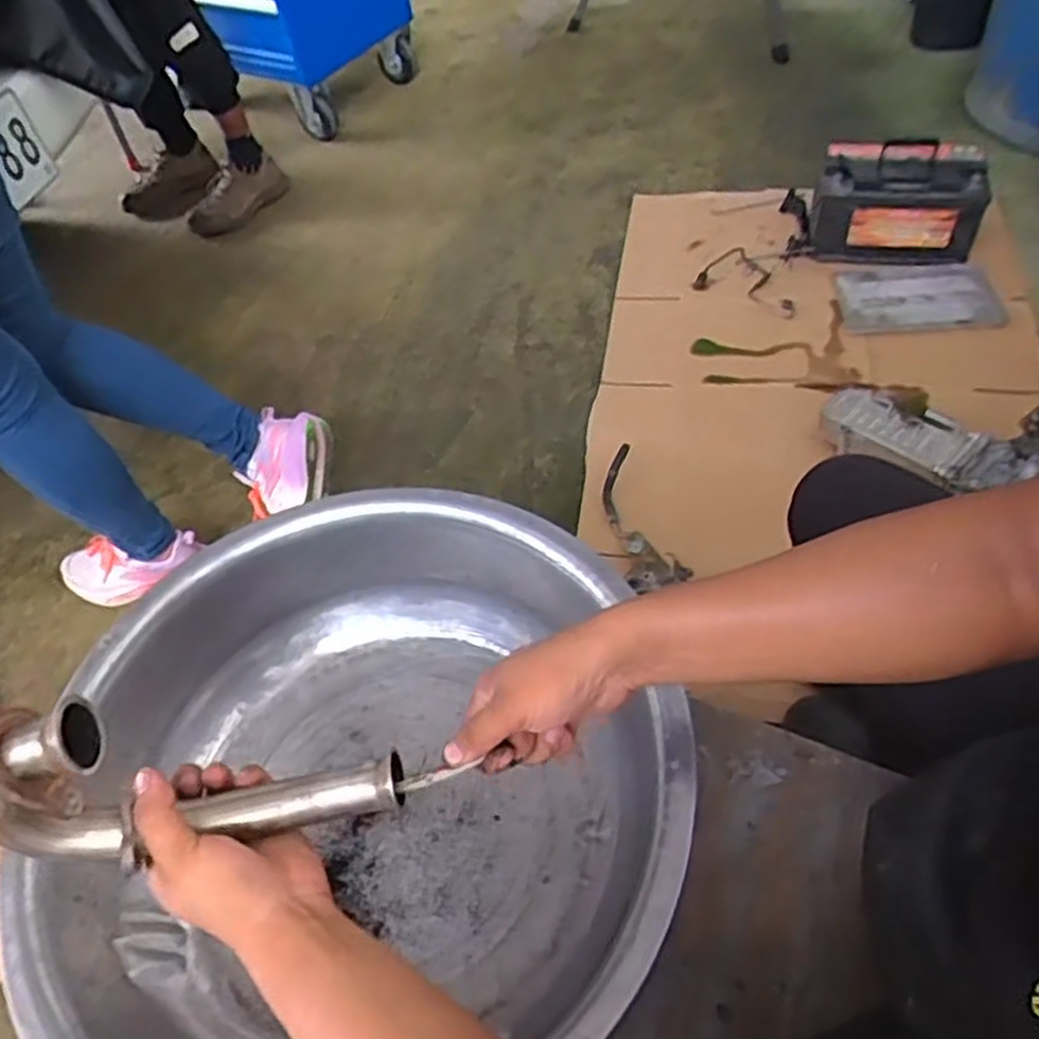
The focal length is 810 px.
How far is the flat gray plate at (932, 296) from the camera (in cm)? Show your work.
Opposite edges: (837, 304), (999, 296)
Physical span: about 31.4 cm
Span in pixels = sqrt((999 - 837)^2 + (304 - 296)^2) = 162 px
Depth = focal length * physical span / span in pixels = 810 * 31.4 / 162 = 157.0 cm
